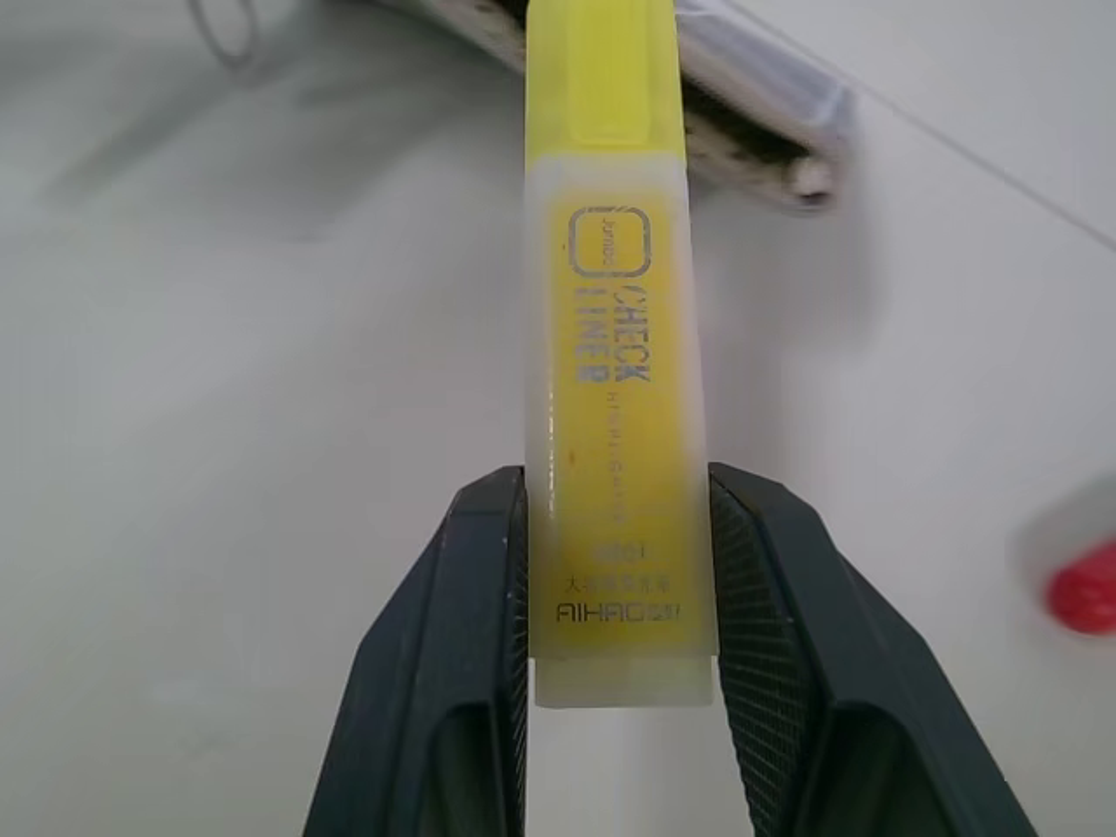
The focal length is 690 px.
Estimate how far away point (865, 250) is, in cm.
20.2
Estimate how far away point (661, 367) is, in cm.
9.0
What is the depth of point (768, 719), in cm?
6.7
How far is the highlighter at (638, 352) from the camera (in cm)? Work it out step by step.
Physical size ≈ 2.2 cm
Endpoints: (531, 355), (696, 351)
Size in the image = √((696 − 531)² + (355 − 351)²) = 165 px
Depth = focal length × physical size ÷ size in the image = 690 × 2.2 ÷ 165 = 9.2 cm
